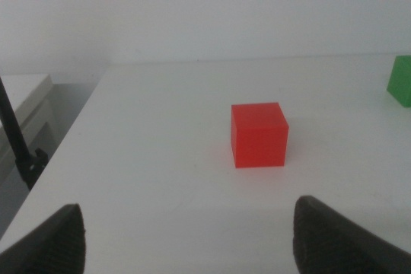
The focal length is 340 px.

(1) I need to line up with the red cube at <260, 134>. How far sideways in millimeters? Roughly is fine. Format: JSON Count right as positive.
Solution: {"right_mm": 74}
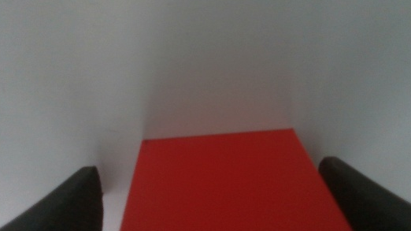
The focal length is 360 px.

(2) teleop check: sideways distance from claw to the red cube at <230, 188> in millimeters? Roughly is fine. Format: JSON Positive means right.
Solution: {"right_mm": 2}
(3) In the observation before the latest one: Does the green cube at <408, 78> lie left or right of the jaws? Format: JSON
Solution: {"result": "right"}
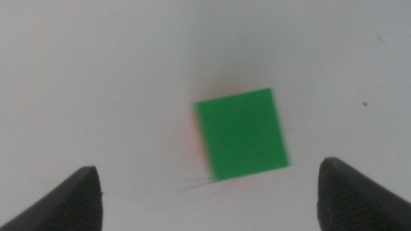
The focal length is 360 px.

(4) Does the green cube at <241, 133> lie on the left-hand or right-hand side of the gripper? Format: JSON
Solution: {"result": "right"}
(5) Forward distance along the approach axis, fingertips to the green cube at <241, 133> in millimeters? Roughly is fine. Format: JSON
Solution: {"result_mm": 79}
